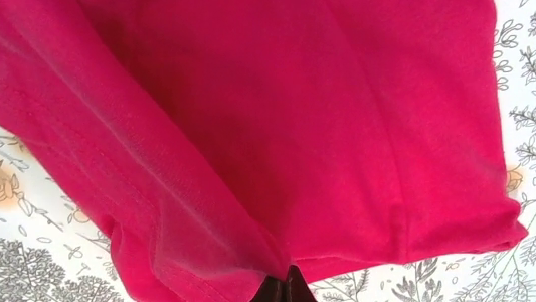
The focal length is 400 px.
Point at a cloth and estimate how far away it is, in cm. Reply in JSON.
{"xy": [180, 95], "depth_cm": 18.2}
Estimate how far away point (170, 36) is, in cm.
16.8
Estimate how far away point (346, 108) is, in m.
0.19
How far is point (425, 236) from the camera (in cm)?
24.1
